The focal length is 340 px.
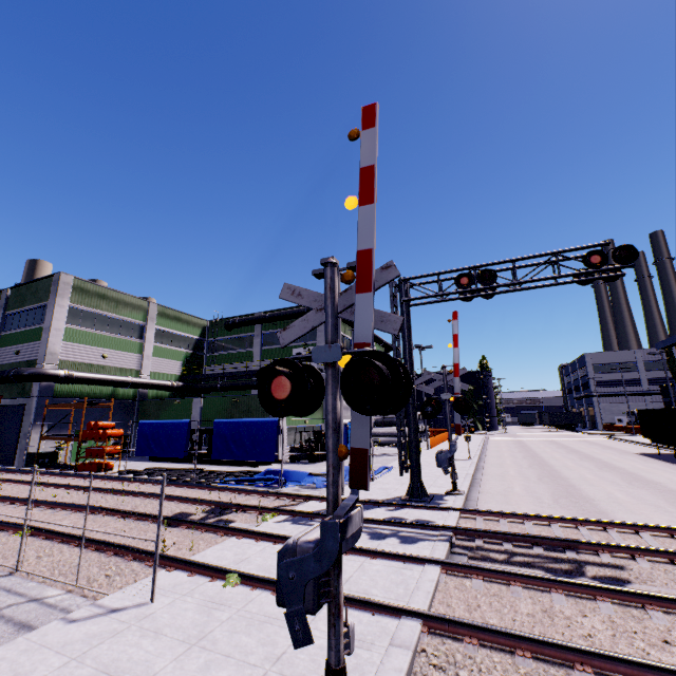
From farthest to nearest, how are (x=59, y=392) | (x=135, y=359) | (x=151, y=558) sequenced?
(x=135, y=359)
(x=59, y=392)
(x=151, y=558)

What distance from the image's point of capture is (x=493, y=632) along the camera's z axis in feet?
15.6

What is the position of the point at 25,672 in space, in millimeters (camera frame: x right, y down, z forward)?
(-3907, 4184, 4230)

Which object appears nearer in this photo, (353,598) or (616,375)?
(353,598)

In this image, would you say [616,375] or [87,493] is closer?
[87,493]

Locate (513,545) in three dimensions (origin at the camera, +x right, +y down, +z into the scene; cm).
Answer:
(439, 518, 844)

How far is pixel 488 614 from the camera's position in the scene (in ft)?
18.0

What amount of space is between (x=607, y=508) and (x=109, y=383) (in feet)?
111

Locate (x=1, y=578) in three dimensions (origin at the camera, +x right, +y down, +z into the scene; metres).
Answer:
(-7.10, 5.07, 7.14)

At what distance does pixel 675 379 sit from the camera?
1420 inches

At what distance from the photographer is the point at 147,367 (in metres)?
33.5

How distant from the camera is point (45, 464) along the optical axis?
945 inches

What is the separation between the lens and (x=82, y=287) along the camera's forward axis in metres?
29.1

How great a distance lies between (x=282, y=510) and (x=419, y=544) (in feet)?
15.7

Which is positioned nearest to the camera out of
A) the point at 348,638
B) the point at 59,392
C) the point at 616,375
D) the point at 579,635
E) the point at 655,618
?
the point at 348,638

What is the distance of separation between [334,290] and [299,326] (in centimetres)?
75

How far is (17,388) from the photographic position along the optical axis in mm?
26922

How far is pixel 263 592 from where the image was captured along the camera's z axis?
6098 mm

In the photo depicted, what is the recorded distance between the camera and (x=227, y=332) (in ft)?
132

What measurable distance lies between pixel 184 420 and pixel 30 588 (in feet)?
39.8

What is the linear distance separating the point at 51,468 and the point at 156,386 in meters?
11.3

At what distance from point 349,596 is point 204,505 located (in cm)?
864

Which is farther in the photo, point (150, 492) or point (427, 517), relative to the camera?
point (150, 492)
